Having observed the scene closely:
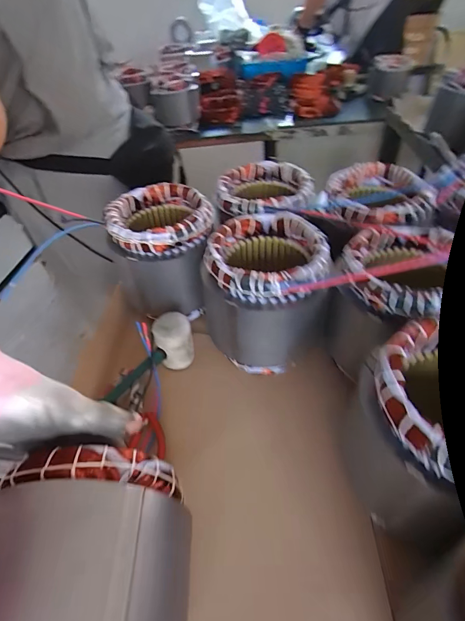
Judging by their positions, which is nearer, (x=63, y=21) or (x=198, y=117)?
(x=63, y=21)

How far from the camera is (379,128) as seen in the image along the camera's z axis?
3.896 feet

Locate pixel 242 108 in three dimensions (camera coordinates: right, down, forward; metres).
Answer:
(0.036, -0.743, 1.304)

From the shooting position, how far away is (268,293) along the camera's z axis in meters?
0.36

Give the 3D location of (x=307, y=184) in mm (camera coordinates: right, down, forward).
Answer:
(107, -179, 503)

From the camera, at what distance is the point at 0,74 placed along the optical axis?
1.705ft

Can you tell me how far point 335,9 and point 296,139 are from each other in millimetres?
1074

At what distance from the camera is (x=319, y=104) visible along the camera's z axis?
130.4 centimetres

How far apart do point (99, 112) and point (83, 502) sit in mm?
633

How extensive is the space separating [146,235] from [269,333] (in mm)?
193

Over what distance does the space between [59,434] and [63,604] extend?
0.342ft

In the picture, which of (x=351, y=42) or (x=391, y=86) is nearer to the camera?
(x=391, y=86)

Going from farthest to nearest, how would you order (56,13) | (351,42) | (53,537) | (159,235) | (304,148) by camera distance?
(351,42) > (304,148) > (56,13) > (159,235) > (53,537)

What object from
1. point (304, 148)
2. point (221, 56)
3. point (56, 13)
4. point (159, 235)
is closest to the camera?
point (159, 235)

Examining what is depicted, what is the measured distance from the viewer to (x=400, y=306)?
34.0 centimetres

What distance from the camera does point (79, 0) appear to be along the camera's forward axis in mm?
544

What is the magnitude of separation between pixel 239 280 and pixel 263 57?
1.66 m

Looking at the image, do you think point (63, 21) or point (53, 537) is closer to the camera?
point (53, 537)

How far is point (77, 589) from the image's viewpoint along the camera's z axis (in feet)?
0.65

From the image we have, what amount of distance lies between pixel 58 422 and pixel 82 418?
16 mm

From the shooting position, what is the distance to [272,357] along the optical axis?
1.487 feet

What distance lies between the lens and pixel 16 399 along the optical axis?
0.24 metres

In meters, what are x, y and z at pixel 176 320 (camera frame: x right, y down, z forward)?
(-0.069, 0.012, 0.440)
